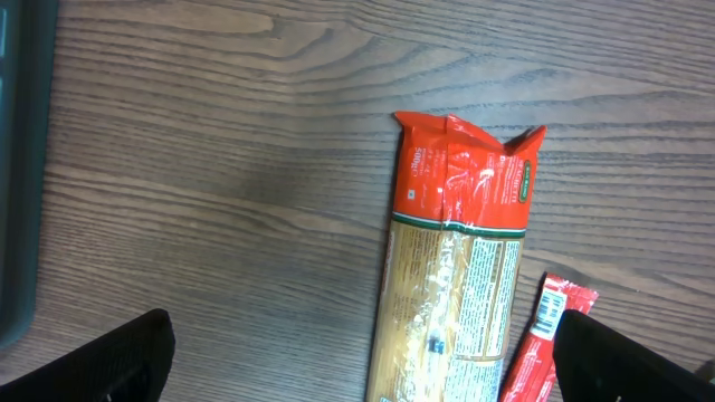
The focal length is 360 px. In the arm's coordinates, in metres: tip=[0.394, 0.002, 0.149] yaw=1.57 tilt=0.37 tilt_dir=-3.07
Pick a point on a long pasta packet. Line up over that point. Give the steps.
Long pasta packet: pixel (458, 278)
Where the gripper would land: (364, 231)
Gap right in the picture ~ 0.057 m
Gap up in the picture ~ -0.021 m
Picture right, in the arm's axes = (cos(yaw), sin(yaw)) = (cos(1.57), sin(1.57)) = (0.001, 1.000)
Picture up, in the arm's axes = (-sin(yaw), cos(yaw)) = (-1.000, 0.001)
Move = gap right * picture right + gap up * picture up = 0.057 * (0.001, 1.000) + (-0.021) * (-1.000, 0.001) = (0.021, 0.057) m
Goal = tip + move = (0.394, 0.002) + (0.021, 0.057) = (0.415, 0.059) m
Length of the move = sqrt(0.021**2 + 0.057**2) = 0.061 m
Lined up before the move (within 0.02 m)? 0.061 >= 0.02, so no
